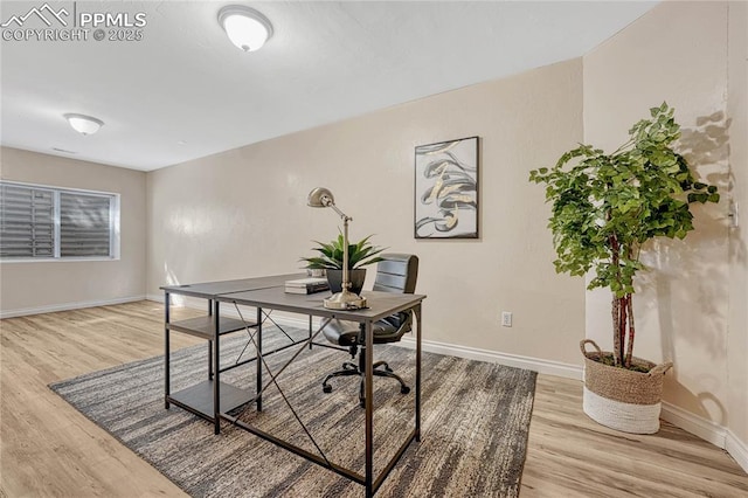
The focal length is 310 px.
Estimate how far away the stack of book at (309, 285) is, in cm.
174.6
